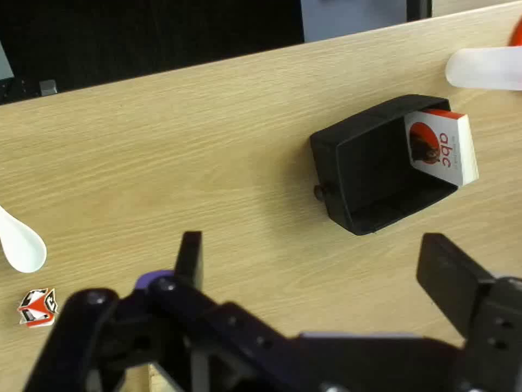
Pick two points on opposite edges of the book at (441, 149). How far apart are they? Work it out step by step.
Actual size ≈ 9.7 cm
Edge pixels: (433, 108), (447, 181)
Apparent size = √((447 − 433)² + (181 − 108)²) = 74 px
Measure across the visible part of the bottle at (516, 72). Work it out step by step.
Actual size ≈ 5.0 cm
Edge pixels: (515, 46), (518, 90)
Apparent size = √((518 − 515)² + (90 − 46)²) = 44 px
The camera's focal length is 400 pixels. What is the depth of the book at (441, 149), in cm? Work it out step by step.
Distance = focal length × actual size ÷ apparent size = 400 × 9.7 ÷ 74 = 52.4 cm
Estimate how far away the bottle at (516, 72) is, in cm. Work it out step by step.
Distance = focal length × actual size ÷ apparent size = 400 × 5.0 ÷ 44 = 45.5 cm
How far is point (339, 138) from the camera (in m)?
0.498
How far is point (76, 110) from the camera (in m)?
0.457
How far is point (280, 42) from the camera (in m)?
1.330
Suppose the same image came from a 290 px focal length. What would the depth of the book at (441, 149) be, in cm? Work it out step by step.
Distance = focal length × actual size ÷ apparent size = 290 × 9.7 ÷ 74 = 38.0 cm
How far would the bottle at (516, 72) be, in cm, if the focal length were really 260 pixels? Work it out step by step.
Distance = focal length × actual size ÷ apparent size = 260 × 5.0 ÷ 44 = 29.5 cm
